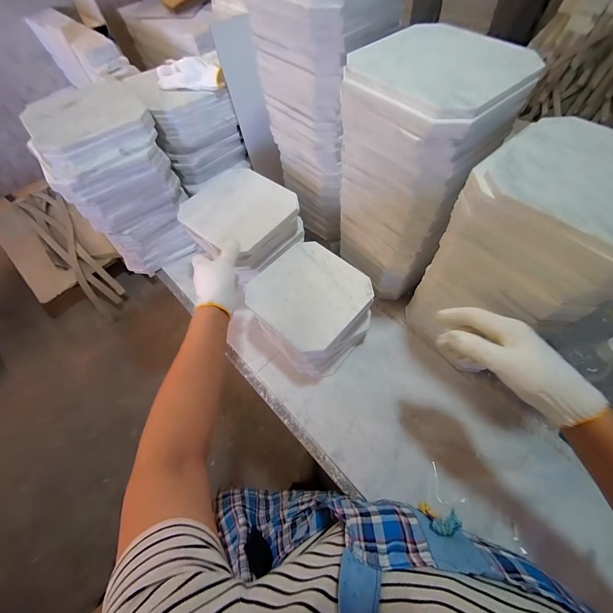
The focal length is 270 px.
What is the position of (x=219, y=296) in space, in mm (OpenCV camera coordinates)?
(-125, -14, 391)

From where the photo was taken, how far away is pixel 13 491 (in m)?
1.20

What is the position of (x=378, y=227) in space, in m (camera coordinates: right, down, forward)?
(0.135, -0.149, 0.510)

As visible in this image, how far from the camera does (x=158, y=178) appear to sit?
1.856ft

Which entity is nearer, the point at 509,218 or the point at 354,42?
the point at 509,218

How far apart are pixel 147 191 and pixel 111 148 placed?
0.09 meters

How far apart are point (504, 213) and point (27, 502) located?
1996 millimetres

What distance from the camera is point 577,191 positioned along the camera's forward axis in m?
0.28

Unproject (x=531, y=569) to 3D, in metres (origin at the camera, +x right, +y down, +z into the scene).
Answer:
(0.189, 0.222, 0.230)

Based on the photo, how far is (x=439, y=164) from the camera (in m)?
0.34

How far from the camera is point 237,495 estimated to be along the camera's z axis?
640 mm

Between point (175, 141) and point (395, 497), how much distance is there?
2.703 ft

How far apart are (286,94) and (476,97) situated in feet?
1.11

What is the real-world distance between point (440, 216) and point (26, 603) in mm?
2066

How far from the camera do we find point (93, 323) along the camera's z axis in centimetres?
159.3

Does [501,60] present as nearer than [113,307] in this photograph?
Yes

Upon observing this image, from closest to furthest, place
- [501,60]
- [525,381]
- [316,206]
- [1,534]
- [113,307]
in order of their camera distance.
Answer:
[525,381]
[501,60]
[316,206]
[1,534]
[113,307]

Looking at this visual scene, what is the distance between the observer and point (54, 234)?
1.66 metres

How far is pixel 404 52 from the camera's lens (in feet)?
1.20

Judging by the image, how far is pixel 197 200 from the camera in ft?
1.88

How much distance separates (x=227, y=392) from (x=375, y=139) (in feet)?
4.04

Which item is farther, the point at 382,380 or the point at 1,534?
the point at 1,534

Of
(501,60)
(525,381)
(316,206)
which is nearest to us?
(525,381)
